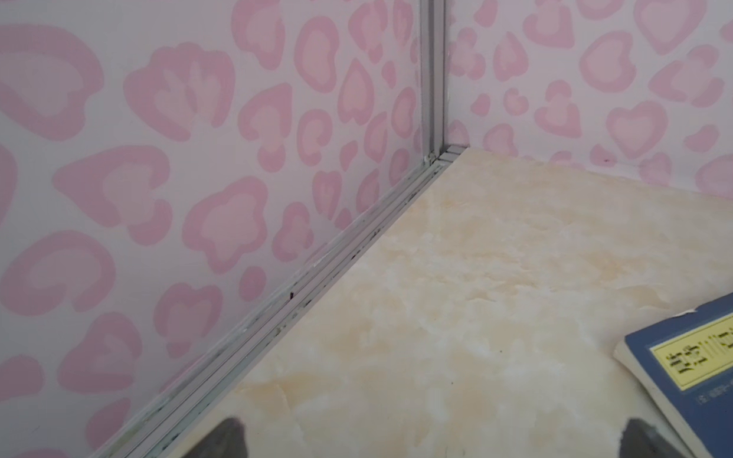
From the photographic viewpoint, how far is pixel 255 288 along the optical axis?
1.441ft

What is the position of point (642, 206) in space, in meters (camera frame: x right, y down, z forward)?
(0.337, -0.025, 0.431)

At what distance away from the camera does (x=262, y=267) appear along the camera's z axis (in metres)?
0.44

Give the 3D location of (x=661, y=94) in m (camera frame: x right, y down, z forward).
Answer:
(0.379, -0.162, 0.448)

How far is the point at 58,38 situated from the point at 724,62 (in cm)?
61.9

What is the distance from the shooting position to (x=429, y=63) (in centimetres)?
58.8

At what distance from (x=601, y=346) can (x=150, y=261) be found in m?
0.36

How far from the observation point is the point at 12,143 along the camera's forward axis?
264 mm

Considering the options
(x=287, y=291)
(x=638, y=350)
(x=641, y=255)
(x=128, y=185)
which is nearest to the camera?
(x=638, y=350)

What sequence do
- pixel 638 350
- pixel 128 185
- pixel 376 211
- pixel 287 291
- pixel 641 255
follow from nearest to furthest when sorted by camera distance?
pixel 638 350
pixel 128 185
pixel 641 255
pixel 287 291
pixel 376 211

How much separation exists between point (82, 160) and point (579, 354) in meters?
0.38

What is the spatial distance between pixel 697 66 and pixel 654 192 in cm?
14.9

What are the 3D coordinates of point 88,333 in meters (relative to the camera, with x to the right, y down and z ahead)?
(-0.193, 0.069, 0.323)

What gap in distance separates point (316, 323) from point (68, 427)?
0.18 meters

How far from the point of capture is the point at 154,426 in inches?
13.65

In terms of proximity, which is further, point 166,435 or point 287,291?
point 287,291

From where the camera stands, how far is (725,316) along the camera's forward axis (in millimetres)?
265

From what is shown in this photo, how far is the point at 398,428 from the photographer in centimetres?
27.0

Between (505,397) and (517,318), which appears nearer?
(505,397)

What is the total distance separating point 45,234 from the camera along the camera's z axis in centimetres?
28.8

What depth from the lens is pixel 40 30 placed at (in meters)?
0.26

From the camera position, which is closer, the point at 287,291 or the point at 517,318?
the point at 517,318

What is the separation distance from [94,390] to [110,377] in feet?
0.04
